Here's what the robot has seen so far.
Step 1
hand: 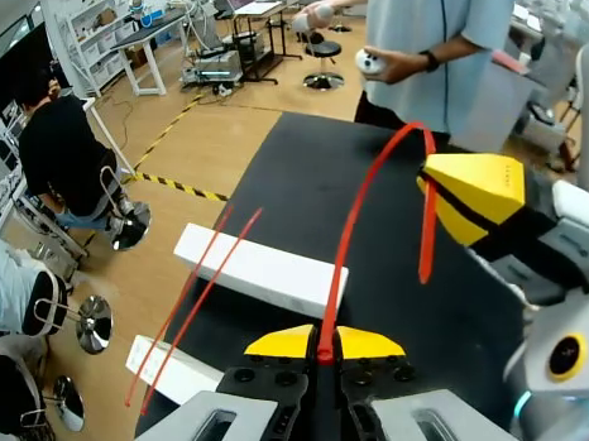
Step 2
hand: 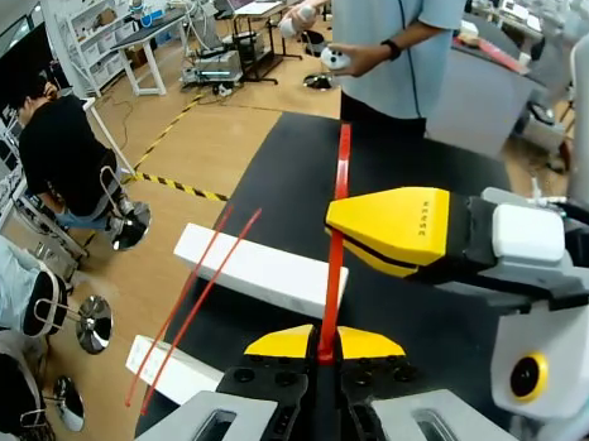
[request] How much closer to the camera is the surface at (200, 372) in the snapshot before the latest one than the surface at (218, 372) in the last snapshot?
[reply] 0.068 metres
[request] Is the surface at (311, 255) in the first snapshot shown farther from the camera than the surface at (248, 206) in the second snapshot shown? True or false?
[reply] false
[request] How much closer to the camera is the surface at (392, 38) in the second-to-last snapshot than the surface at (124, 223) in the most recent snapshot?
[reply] 0.943 metres
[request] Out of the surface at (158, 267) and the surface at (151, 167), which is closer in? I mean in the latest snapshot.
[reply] the surface at (158, 267)
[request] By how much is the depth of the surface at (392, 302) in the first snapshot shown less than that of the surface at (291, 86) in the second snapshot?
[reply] 1.812 metres
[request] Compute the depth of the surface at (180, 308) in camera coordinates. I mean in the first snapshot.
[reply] 0.473 metres
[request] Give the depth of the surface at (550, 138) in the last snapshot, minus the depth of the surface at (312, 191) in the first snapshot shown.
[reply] 0.785 metres
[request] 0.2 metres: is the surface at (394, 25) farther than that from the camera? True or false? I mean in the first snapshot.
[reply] true
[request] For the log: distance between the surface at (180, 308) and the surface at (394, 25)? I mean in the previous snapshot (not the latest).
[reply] 0.794 metres
